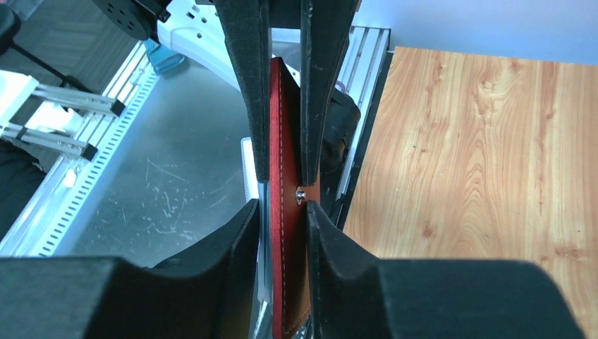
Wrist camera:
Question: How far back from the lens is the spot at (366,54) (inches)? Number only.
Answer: 23.1

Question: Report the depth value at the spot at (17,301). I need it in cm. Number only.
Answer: 3.2

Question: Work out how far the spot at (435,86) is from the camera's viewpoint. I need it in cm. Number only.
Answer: 52.7

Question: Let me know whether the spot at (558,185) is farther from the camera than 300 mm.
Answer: Yes.

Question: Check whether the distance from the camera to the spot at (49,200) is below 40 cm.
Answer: No.

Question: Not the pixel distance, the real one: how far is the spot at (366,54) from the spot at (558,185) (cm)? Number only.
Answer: 37.5

